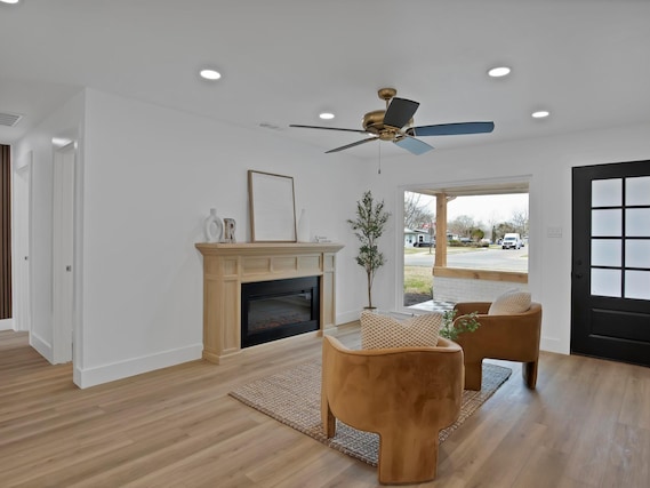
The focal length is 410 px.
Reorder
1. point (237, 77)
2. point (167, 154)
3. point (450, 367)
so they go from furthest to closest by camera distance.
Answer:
1. point (167, 154)
2. point (237, 77)
3. point (450, 367)

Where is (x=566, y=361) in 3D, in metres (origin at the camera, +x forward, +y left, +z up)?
(4.23, -2.53, -1.24)

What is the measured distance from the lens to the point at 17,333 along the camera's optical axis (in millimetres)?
5278

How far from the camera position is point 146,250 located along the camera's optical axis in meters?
3.77

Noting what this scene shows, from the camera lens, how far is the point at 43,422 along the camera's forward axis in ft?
9.22

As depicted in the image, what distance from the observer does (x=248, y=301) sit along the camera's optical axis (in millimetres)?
4376

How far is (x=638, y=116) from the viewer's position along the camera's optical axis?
382 cm

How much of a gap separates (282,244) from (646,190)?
383 cm

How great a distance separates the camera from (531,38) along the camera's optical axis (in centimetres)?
239

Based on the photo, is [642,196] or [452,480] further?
[642,196]

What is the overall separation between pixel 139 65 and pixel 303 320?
326cm

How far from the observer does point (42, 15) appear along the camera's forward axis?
7.38ft

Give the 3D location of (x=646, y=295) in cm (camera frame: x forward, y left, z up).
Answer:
(411, -328, -53)

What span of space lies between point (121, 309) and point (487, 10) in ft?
11.6

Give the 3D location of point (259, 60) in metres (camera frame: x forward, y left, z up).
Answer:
(2.77, 0.44, 1.26)

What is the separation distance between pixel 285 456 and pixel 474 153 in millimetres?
4265

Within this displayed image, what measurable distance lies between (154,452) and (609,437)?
2.87 metres

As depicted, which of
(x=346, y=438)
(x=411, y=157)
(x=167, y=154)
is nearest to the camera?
(x=346, y=438)

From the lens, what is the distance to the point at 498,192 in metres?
6.25

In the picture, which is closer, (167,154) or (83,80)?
(83,80)

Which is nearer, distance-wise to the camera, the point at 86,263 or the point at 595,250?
the point at 86,263

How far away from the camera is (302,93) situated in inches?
133

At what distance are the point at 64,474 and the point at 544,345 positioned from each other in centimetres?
464
